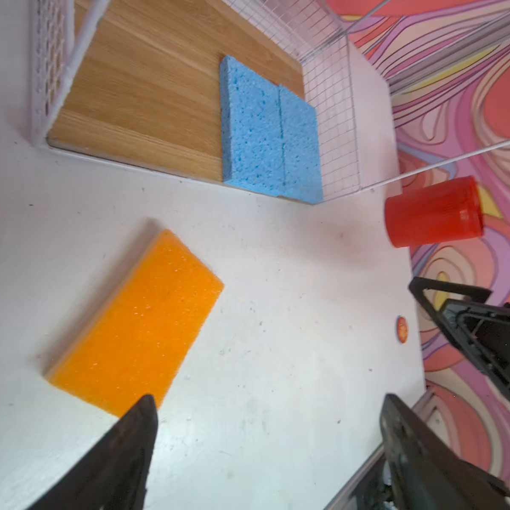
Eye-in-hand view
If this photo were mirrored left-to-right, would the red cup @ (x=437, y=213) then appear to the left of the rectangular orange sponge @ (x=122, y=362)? yes
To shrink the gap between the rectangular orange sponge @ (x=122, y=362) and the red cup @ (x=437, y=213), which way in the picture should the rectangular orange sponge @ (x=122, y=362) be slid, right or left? right
